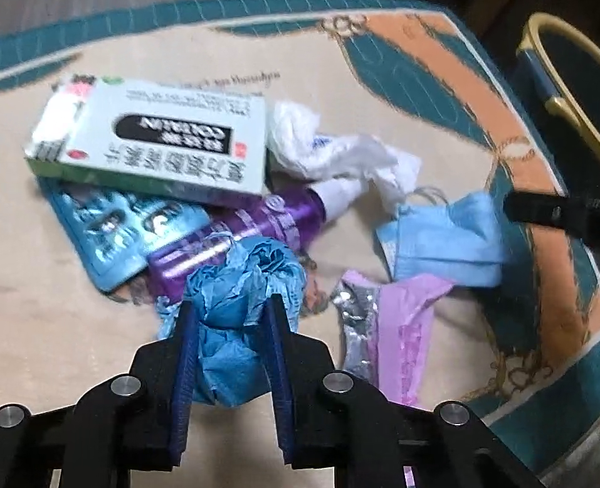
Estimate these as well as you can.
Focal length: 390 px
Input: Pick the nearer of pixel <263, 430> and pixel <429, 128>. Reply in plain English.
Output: Weighing pixel <263, 430> against pixel <429, 128> for camera distance, the nearer is pixel <263, 430>.
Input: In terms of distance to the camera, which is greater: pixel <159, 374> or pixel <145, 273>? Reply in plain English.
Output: Comparing pixel <159, 374> with pixel <145, 273>, the object at greater depth is pixel <145, 273>.
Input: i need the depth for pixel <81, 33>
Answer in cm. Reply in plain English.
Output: The distance from the camera to pixel <81, 33> comes out to 22.8 centimeters.
